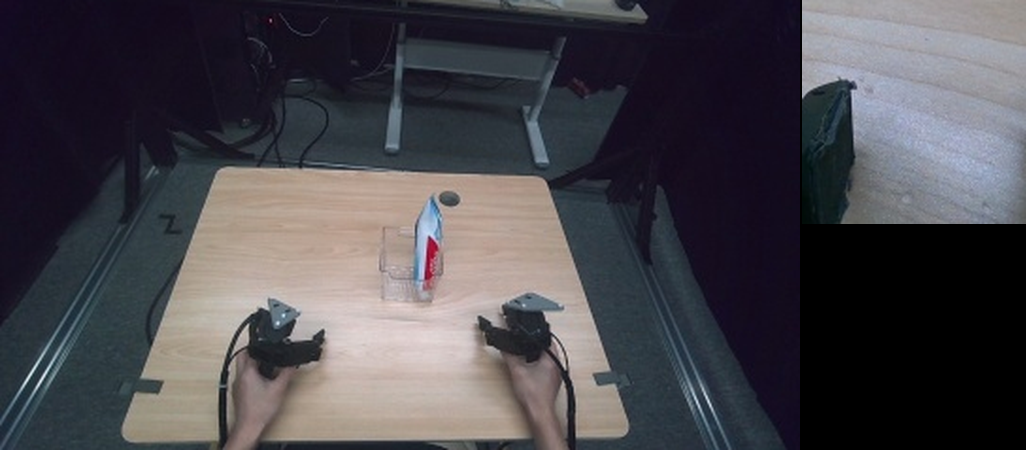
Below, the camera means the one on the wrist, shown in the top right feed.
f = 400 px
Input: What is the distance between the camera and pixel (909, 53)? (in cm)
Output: Approx. 12.5 centimetres.
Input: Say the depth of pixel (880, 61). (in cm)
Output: Approx. 12.3 centimetres.
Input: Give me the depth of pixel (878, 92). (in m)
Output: Approx. 0.118 metres.
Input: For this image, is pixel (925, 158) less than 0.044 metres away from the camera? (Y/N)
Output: N.
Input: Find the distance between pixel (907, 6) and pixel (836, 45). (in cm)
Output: Approx. 2.8 centimetres.
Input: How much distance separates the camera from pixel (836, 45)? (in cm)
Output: Approx. 12.6 centimetres.
